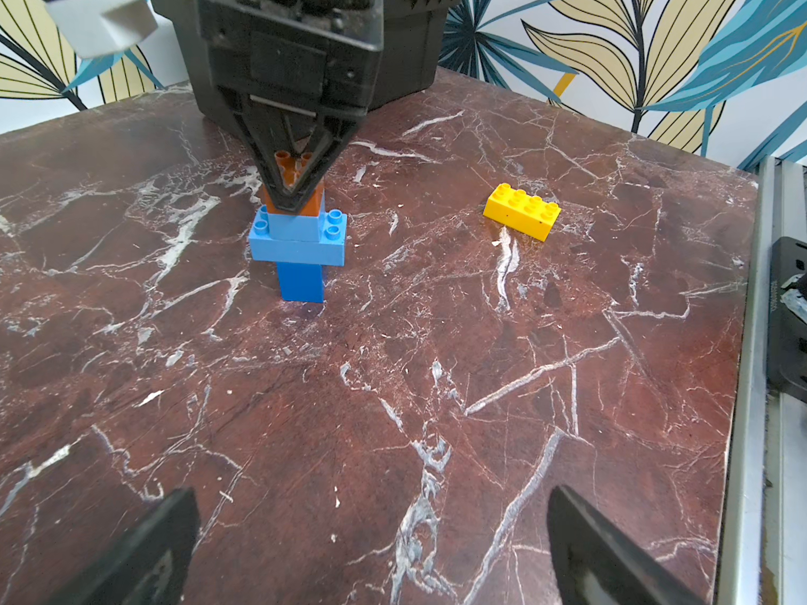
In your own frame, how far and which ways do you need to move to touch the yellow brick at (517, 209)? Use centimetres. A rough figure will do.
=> Approximately 14 centimeters right, 0 centimeters up and 28 centimeters forward.
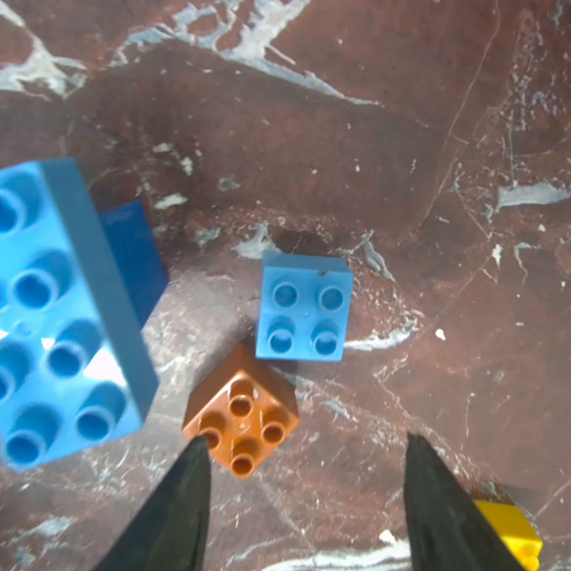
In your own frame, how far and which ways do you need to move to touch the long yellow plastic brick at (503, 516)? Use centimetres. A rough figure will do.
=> Approximately 9 centimeters right, 11 centimeters down and 5 centimeters forward.
